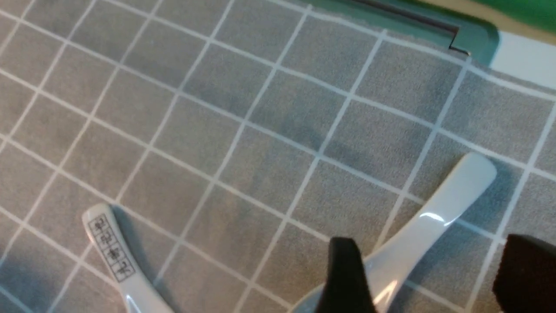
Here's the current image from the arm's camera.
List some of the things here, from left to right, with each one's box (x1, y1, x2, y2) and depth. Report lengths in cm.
- white spoon: [82, 204, 173, 313]; 21.8 cm
- white spoon: [290, 153, 496, 313]; 18.8 cm
- green plastic tray: [300, 0, 500, 66]; 20.8 cm

